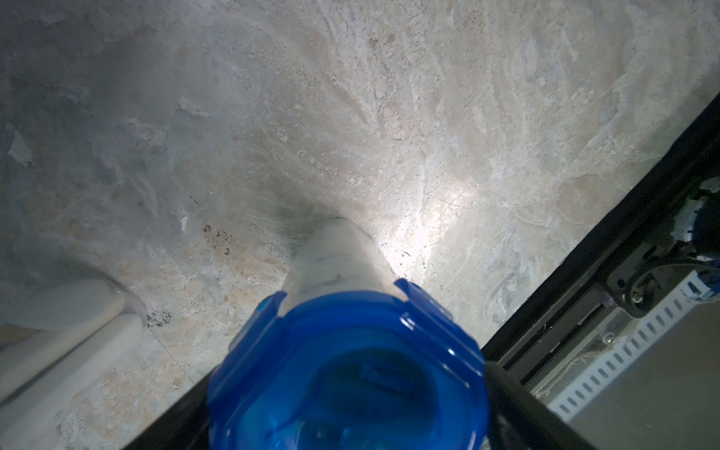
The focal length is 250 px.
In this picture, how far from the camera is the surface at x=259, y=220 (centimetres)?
Estimated at 20.5 centimetres.
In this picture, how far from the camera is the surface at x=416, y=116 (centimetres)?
Estimated at 19.7 centimetres.
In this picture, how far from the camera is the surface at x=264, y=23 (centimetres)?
Estimated at 17.3 centimetres.
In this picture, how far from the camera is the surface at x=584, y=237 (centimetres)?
Estimated at 24.2 centimetres.
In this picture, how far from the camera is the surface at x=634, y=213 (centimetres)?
Estimated at 23.8 centimetres.
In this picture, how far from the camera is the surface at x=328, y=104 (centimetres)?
Estimated at 18.9 centimetres.
